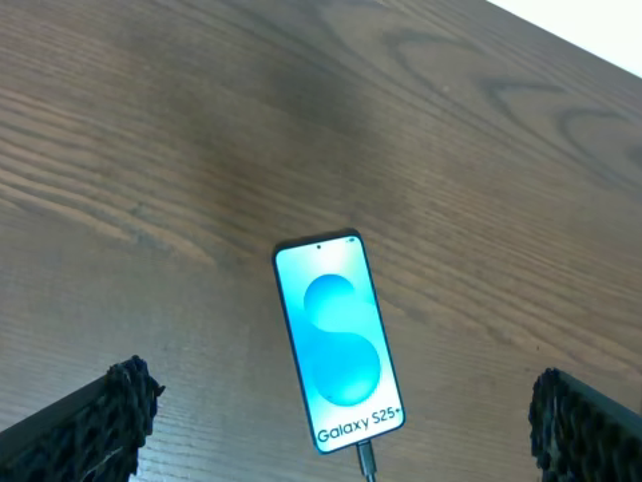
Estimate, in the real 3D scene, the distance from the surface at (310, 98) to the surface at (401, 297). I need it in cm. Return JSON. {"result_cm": 19}
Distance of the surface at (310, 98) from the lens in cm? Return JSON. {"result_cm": 38}
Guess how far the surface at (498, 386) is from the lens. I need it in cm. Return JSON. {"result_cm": 37}
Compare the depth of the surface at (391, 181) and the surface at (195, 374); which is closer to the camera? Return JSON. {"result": "surface at (195, 374)"}
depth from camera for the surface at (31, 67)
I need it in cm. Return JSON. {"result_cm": 33}
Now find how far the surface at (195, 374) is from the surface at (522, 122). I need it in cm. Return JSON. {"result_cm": 38}
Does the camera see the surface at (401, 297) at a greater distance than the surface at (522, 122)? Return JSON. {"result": false}
